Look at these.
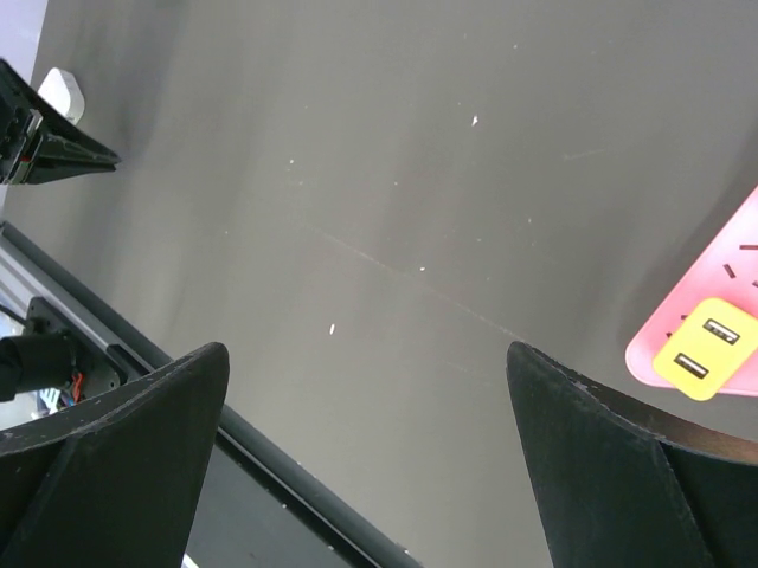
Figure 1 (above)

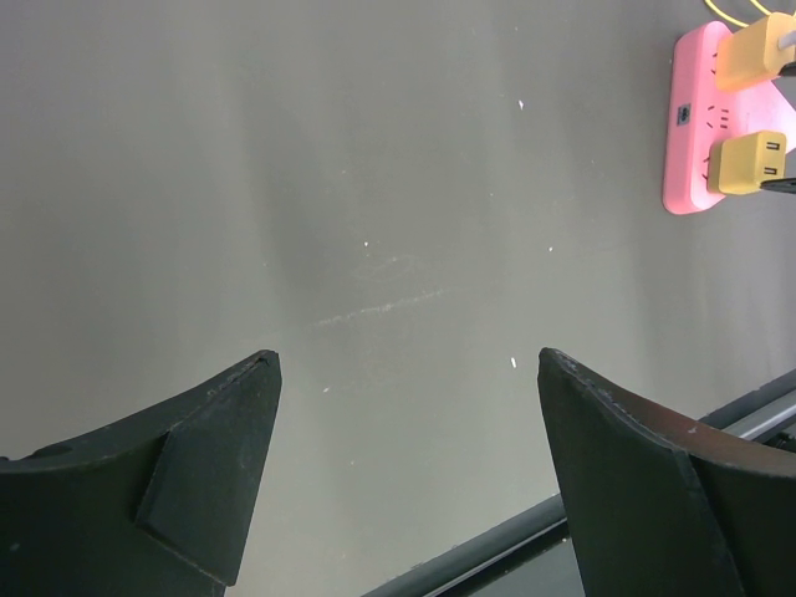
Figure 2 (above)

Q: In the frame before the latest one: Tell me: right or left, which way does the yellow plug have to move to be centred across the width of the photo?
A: Left.
